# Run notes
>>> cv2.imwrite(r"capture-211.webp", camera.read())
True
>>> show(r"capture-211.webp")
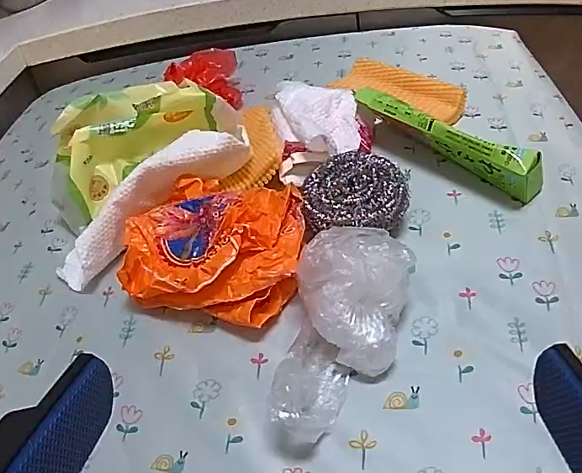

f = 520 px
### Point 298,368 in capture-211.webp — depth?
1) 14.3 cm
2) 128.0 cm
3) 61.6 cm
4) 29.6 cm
4

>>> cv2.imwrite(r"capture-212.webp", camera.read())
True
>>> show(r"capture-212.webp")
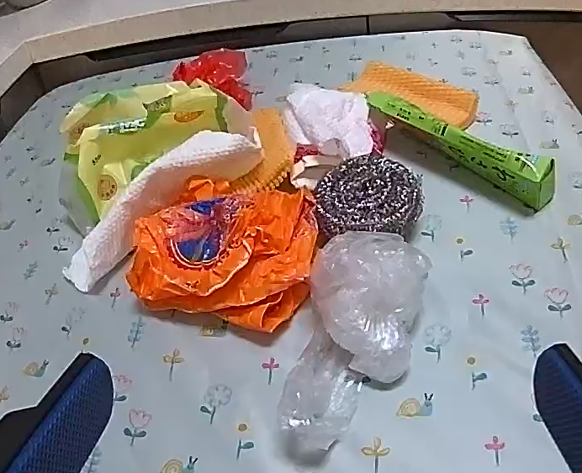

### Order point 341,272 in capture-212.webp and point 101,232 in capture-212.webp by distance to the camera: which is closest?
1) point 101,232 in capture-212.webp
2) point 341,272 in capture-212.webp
2

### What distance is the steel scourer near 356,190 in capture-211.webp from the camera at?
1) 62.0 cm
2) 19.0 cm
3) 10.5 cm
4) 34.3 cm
4

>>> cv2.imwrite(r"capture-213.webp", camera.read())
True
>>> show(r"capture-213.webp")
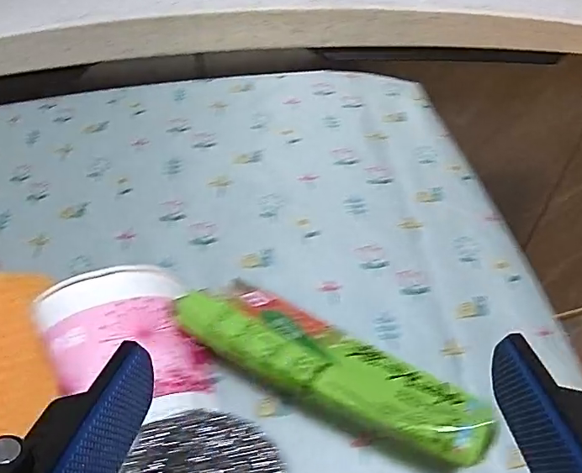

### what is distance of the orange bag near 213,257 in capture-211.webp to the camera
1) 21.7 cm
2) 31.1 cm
2

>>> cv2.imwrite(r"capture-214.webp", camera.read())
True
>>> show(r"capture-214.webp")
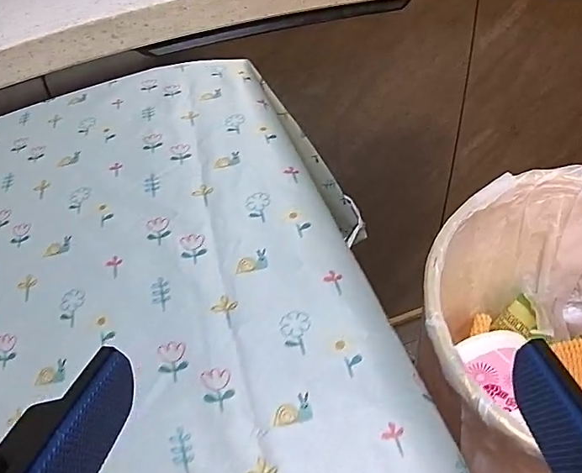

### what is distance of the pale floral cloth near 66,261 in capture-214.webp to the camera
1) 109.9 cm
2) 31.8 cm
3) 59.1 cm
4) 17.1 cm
2

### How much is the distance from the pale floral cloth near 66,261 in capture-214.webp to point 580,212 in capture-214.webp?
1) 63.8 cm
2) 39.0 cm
2

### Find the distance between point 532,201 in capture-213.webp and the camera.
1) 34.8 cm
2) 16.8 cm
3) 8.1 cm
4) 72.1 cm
4

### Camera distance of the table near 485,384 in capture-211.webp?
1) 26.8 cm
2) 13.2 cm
1

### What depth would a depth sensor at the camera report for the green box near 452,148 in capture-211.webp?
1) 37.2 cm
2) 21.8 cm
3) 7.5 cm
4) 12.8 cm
1

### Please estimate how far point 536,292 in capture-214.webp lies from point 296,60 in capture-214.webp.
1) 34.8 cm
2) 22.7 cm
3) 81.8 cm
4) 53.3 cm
1

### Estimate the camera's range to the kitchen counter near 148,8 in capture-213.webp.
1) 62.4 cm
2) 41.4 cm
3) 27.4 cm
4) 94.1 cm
2

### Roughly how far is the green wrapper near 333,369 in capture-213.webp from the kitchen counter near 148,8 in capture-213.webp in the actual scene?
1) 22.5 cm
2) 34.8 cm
2

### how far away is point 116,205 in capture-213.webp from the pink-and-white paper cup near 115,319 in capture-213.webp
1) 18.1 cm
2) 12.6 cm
2

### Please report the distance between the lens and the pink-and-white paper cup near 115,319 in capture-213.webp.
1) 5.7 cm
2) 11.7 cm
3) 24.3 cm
3

